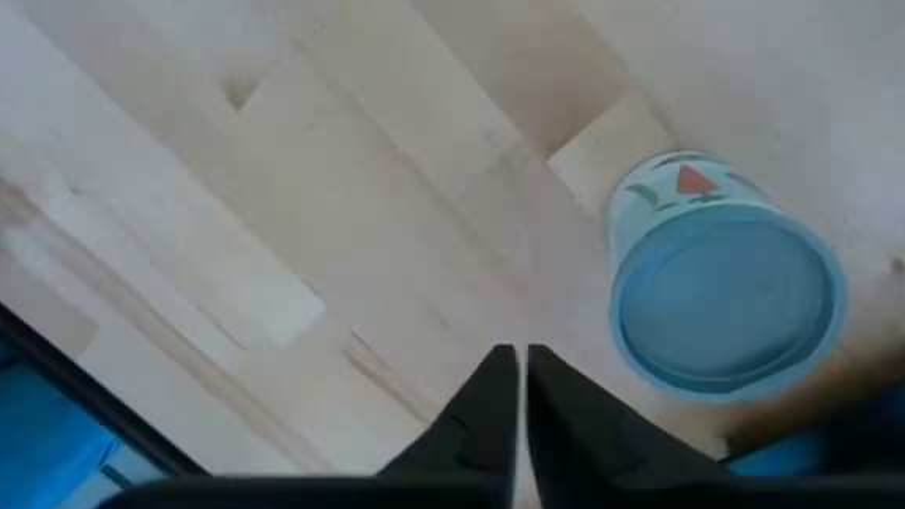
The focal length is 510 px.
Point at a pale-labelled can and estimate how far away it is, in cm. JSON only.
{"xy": [727, 297], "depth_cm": 14.5}
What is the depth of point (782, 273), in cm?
14.1
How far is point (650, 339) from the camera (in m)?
0.16
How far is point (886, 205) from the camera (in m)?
0.20
